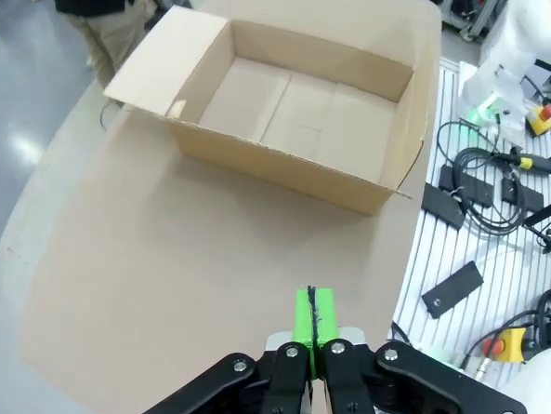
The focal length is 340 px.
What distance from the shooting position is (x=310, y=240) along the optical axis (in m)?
0.525

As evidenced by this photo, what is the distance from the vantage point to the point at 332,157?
1.906 feet

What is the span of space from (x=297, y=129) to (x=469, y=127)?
24.03 inches

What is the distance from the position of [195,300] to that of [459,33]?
250.0 centimetres

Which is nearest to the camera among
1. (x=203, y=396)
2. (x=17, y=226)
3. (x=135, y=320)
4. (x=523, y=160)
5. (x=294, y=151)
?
(x=203, y=396)

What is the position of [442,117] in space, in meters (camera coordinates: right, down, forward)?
(0.474, -0.256, 0.858)

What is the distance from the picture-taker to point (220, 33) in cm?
52.3

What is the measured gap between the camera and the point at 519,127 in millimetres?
863

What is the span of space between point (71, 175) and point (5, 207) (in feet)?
1.428

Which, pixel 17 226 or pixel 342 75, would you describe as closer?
pixel 342 75

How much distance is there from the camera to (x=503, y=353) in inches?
24.13

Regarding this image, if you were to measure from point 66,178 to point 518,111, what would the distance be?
5.773 ft

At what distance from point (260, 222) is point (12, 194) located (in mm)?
1494

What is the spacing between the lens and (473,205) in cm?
76.9

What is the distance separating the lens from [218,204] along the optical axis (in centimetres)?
52.2

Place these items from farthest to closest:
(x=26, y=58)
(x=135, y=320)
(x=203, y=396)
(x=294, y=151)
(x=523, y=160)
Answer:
(x=26, y=58), (x=523, y=160), (x=294, y=151), (x=135, y=320), (x=203, y=396)

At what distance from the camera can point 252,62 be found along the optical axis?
63.1cm

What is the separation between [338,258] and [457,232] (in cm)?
40.9

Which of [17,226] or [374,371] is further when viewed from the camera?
[17,226]

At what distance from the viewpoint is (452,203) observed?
0.759 meters

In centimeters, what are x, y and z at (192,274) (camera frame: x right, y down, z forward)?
(-12.2, 9.9, 48.0)

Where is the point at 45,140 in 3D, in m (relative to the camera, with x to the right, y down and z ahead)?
(-1.178, -0.345, 1.428)

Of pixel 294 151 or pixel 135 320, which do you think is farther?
pixel 294 151
